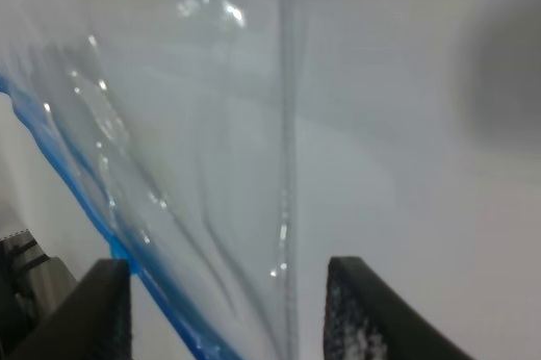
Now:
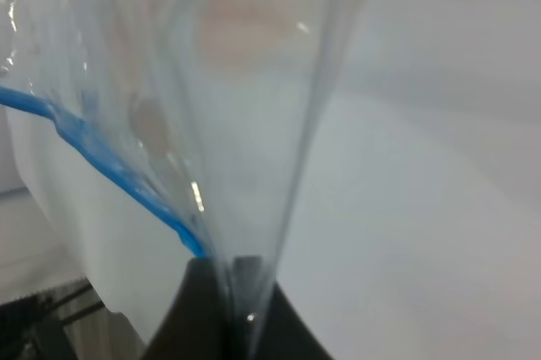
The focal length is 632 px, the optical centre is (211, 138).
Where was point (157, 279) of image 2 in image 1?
[84, 222]
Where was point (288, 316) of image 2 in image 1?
on the gripper
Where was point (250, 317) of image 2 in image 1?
on the gripper
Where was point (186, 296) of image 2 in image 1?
on the gripper
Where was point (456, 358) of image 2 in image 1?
hidden
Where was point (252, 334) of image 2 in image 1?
on the gripper
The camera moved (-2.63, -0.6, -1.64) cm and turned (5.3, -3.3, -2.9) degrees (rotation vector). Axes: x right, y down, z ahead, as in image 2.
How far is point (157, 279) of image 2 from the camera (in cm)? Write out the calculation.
In image 1: (84, 222)
Lens distortion: small
Without the rotation = (84, 222) rotated by (-5.3, 3.3, 2.9) degrees = (114, 276)
Disparity in x = 114 − 157 = -43 px
Pixels from centre = 114 − 211 = -97 px
Depth = (focal length × move right − pixels from centre × move ahead) / disparity = (632 × (-2.63) − (-97) × (-1.64)) / (-43) = (-1662.16 − 159.08) / (-43) = -1821.24 / (-43) = 42.4 cm
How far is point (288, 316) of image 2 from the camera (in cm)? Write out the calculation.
In image 1: it moves with the camera, so can't triangulate
Depth by eye ≈ 9.3 cm
